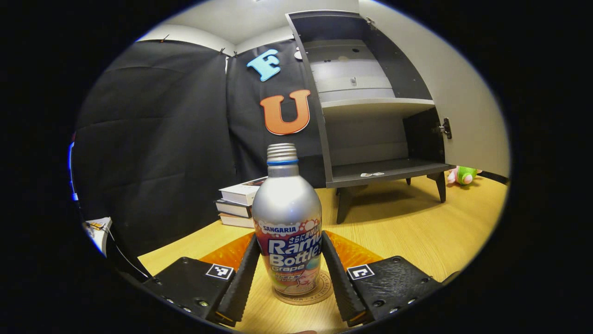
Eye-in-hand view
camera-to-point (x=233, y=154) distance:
88.2 cm
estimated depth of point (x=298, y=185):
11.1 cm
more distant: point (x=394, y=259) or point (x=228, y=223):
point (x=228, y=223)
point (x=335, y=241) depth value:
11.4 cm
